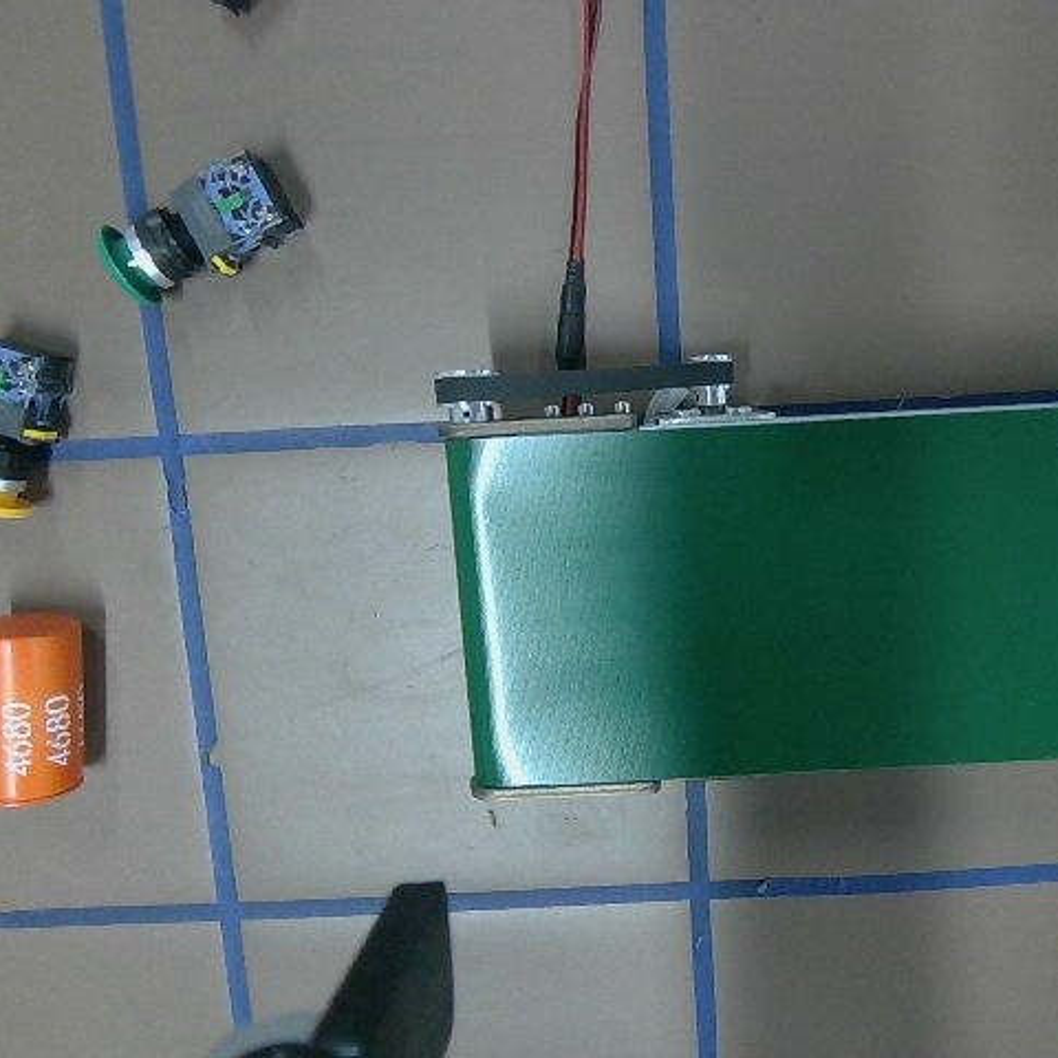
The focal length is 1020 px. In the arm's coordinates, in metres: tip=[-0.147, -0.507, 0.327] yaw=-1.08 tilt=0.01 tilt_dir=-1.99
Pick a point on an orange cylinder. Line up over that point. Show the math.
Orange cylinder: pixel (23, 655)
Spot straight below the gripper: (704, 595)
Offset right in the picture ~ -0.309 m
Offset up in the picture ~ -0.028 m
Picture right, in the arm's axes = (cos(yaw), sin(yaw)) = (cos(-1.08), sin(-1.08)) = (0.471, -0.882)
Picture up, in the arm's axes = (-sin(yaw), cos(yaw)) = (0.882, 0.471)
Move = offset right * picture right + offset up * picture up = -0.309 * (0.471, -0.882) + (-0.028) * (0.882, 0.471) = (-0.170, 0.259) m
Target = tip + move = (-0.147, -0.507) + (-0.170, 0.259) = (-0.317, -0.248) m
Length of the move = sqrt((-0.170)**2 + 0.259**2) = 0.310 m
Already lined up (within 0.02 m)? 0.310 >= 0.02, so no
